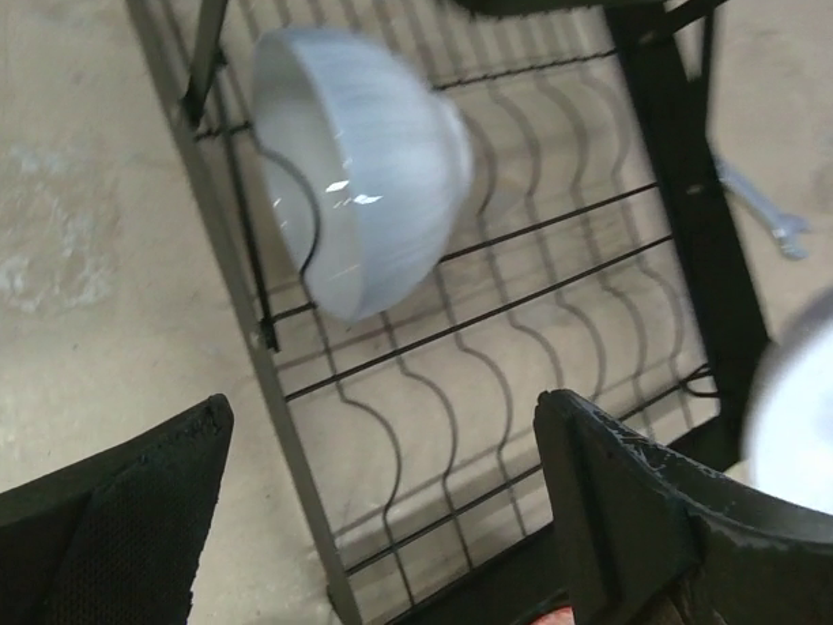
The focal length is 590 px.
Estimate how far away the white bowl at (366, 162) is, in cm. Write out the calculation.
Actual size ≈ 9.7 cm
Edges: (317, 29), (413, 289)
Size in pixels = √((413 - 317)² + (289 - 29)²) = 277 px
Distance = focal length · actual size / size in pixels = 590 · 9.7 / 277 = 20.7 cm
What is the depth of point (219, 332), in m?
0.285
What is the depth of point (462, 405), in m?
0.336
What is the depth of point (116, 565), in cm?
9.1
